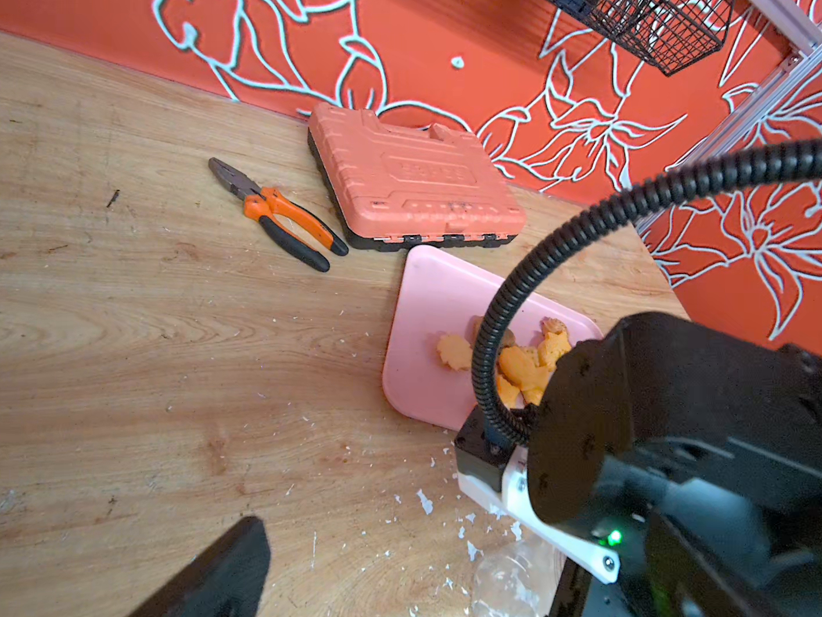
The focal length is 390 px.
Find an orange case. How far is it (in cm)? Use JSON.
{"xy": [417, 184], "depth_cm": 47.9}
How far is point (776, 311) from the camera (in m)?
0.714
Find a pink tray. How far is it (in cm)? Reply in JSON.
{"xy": [448, 290], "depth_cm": 48.3}
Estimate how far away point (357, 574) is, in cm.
28.2
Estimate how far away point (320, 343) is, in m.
0.369
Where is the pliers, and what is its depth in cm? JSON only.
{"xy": [266, 203], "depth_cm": 40.7}
